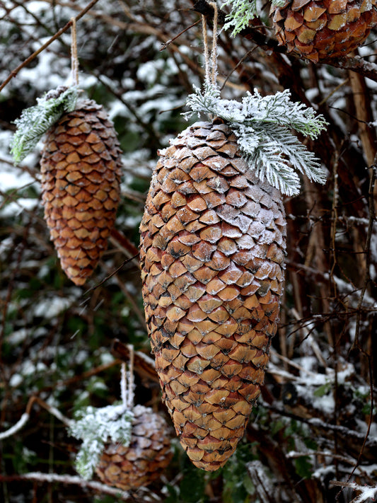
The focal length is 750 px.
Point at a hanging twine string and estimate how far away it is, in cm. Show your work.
Location: (206, 49)
Opposite edges: (203, 15), (208, 83)
Apparent size = √((208 − 203)² + (83 − 15)²) = 68 px
Actual size ≈ 5.1 cm
Depth = focal length × actual size / apparent size = 750 × 5.1 / 68 = 56.2 cm
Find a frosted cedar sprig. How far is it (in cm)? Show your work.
Location: (267, 133)
Opposite edges: (194, 88), (325, 174)
Apparent size = √((325 − 194)² + (174 − 88)²) = 157 px
Actual size ≈ 11.4 cm
Depth = focal length × actual size / apparent size = 750 × 11.4 / 157 = 54.5 cm
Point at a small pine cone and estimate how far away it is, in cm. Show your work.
Location: (211, 287)
Opposite edges: (211, 123), (211, 468)
Apparent size = 468 − 123 = 345 px
Actual size ≈ 24.5 cm
Depth = focal length × actual size / apparent size = 750 × 24.5 / 345 = 53.3 cm
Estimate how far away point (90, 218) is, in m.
0.69
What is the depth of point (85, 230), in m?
0.69
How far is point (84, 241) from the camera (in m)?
0.70
